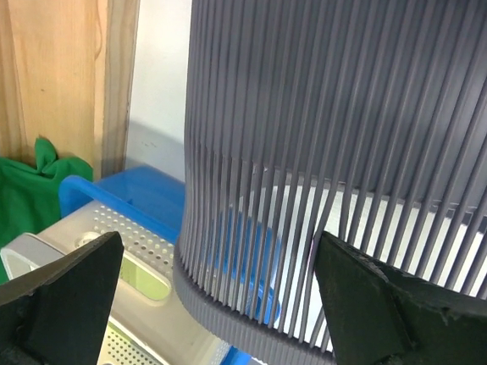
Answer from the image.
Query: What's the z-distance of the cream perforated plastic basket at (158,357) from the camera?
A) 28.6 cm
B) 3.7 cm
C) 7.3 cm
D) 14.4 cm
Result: A
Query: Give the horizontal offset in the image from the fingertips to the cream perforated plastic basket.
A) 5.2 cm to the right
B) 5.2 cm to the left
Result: B
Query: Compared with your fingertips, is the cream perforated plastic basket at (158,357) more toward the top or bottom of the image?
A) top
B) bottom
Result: B
